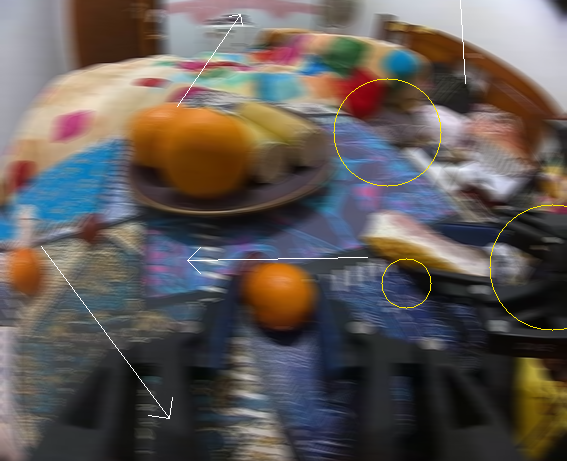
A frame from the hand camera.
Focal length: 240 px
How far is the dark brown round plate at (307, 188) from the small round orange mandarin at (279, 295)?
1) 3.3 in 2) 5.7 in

1

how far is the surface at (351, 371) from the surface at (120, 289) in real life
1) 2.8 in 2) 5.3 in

2

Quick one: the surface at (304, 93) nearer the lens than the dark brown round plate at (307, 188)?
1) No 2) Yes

1

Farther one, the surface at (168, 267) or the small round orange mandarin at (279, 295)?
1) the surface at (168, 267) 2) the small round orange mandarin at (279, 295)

1

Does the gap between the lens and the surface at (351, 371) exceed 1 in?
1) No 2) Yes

2

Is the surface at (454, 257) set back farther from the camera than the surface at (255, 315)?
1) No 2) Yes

2

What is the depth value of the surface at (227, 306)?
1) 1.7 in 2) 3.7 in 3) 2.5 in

2

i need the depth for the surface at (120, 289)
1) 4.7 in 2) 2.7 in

1

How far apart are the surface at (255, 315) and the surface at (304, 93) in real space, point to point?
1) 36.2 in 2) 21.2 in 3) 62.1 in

2

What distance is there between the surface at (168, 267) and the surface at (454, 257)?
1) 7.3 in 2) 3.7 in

1

